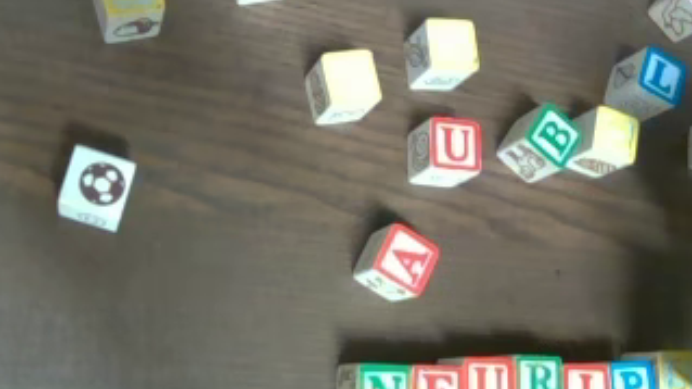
* **estimated width of the red-faced cube at (447, 137):** 3.9 centimetres
